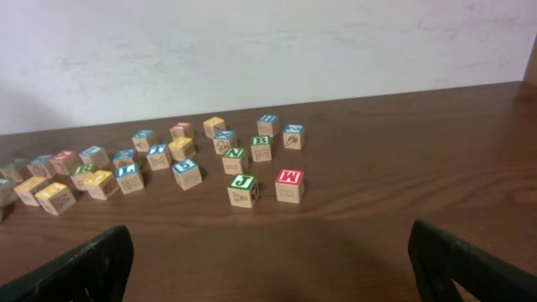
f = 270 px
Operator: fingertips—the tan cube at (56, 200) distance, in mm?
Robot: It's 399 mm.
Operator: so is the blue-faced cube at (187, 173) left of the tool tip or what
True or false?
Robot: true
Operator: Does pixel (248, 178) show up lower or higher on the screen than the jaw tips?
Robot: In the photo, pixel (248, 178) appears higher than the jaw tips.
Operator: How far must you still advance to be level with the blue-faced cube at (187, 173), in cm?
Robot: The blue-faced cube at (187, 173) is 26.0 cm ahead.
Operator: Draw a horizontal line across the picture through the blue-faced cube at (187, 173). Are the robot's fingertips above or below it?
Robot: In the picture, the robot's fingertips are below the blue-faced cube at (187, 173).
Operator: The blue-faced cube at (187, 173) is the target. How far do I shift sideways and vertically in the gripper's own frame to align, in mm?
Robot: The gripper should go 111 mm to the left and 117 mm down.
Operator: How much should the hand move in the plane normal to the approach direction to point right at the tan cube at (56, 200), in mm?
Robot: The alignment correction needed for the tan cube at (56, 200) in the tool frame is 289 mm to the left and 145 mm down.
